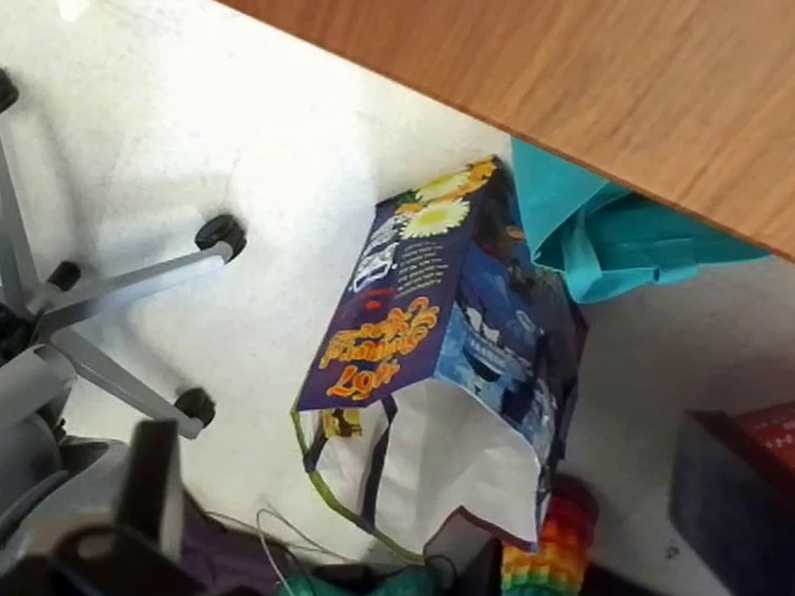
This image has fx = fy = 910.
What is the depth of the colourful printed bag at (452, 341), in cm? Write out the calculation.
Real size ≈ 49.2 cm
Edge pixels: (394, 548), (502, 165)
Size in the image = √((502 − 394)² + (548 − 165)²) = 398 px
Distance = focal length × real size / size in the image = 910 × 49.2 / 398 = 112.5 cm
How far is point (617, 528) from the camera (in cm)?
150.2
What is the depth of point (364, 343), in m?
1.013
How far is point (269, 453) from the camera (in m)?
1.711
